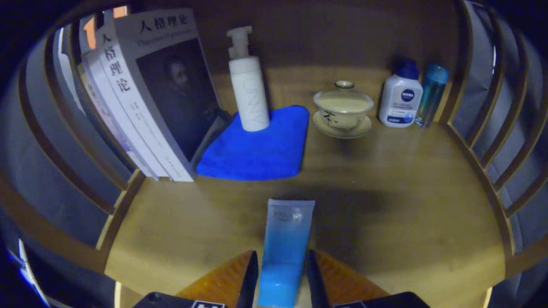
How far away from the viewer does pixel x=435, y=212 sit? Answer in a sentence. It's 0.152 m away.
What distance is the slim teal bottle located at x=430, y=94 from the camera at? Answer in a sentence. Its depth is about 0.225 m.
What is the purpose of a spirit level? A spirit level is used to check whether a surface is perfectly horizontal or vertical.
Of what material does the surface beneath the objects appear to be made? The surface appears to be made of wood.
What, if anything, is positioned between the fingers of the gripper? A blue tube is positioned between the gripper's fingers.
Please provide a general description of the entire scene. The photo shows a wooden surface with slatted sides, viewed from just behind a gripper with orange and black fingers. Books stand on the left, and a blue cloth, a white pump bottle, a lidded tea bowl and further bottles are arranged towards the back. A blue tube lies in the foreground near the gripper.
